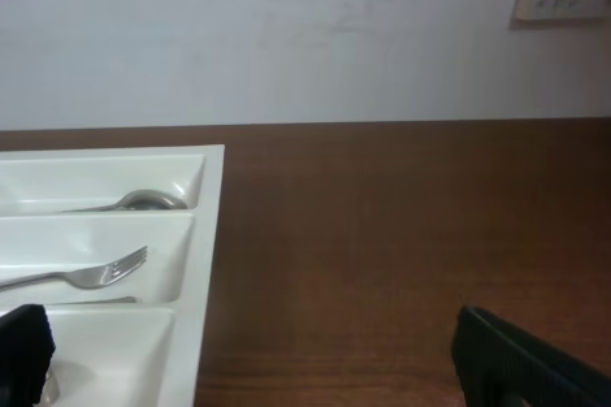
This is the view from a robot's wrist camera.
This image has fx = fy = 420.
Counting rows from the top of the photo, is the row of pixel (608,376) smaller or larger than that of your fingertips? Larger
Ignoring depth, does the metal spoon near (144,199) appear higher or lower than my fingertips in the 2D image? Higher
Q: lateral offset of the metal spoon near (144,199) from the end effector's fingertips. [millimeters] Left: 106 millimeters
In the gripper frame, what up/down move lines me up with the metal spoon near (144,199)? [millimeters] Down: 134 millimeters
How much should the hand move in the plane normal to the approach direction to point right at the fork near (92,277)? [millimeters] Left: 128 millimeters / down: 151 millimeters
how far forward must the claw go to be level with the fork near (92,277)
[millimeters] 205 millimeters
